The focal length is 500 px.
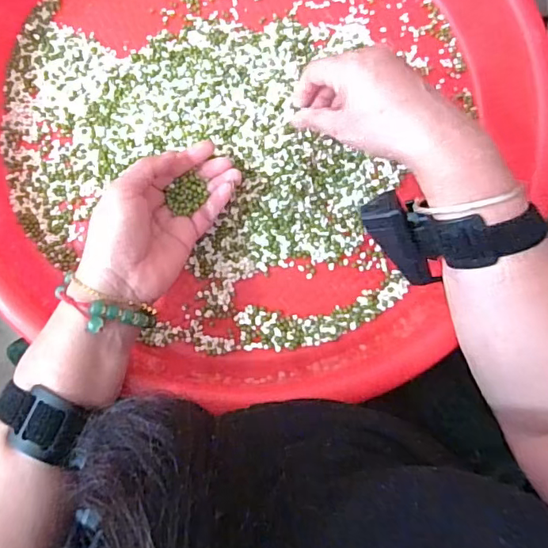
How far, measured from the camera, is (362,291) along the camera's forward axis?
1.509 ft

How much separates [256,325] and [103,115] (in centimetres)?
23.4

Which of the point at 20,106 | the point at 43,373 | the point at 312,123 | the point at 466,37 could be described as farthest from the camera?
the point at 466,37

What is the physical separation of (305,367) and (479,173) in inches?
8.48

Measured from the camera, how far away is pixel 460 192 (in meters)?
0.334

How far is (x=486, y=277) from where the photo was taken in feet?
1.157

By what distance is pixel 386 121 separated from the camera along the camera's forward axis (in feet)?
1.101

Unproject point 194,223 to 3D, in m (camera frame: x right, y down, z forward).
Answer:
(-0.065, -0.041, 0.397)

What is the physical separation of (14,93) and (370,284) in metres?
0.377

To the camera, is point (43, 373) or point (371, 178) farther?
point (371, 178)

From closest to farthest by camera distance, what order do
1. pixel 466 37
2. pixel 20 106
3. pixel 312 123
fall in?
pixel 312 123 → pixel 20 106 → pixel 466 37

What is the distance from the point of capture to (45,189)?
426mm

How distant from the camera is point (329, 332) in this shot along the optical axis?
1.488ft

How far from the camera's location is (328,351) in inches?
17.89

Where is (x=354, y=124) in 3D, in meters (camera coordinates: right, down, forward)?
(0.056, -0.106, 0.351)

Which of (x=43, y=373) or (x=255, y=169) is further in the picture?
(x=255, y=169)

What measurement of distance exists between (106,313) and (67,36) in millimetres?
295

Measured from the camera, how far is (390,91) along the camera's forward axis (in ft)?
1.092

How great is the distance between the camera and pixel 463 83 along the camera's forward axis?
485mm

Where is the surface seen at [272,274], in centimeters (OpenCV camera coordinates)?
(-0.4, -0.3, 44.5)

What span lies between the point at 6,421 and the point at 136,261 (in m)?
0.125

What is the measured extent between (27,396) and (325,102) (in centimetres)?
31.1
